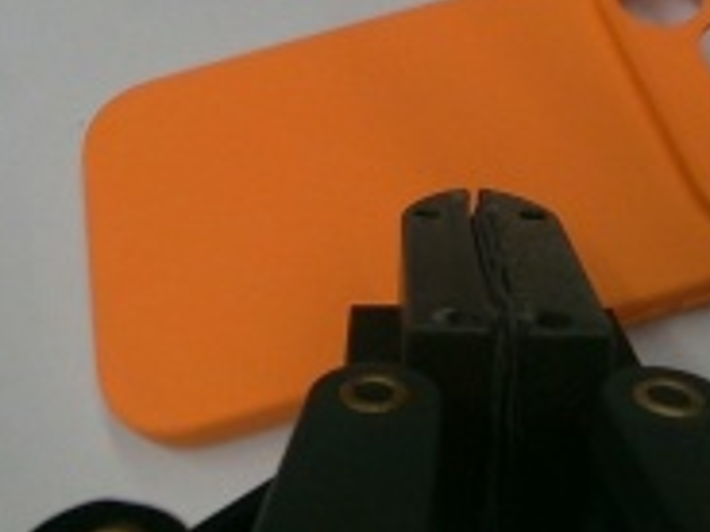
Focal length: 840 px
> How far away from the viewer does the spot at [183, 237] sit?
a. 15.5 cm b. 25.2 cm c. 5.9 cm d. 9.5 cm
a.
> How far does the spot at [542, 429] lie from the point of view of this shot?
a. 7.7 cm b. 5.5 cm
a.
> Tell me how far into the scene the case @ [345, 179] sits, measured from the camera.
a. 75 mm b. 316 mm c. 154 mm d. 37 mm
c.
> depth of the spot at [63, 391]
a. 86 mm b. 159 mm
b.
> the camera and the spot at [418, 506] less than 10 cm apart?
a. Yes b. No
a.
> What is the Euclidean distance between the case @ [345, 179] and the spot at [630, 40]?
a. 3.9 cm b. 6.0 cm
b.
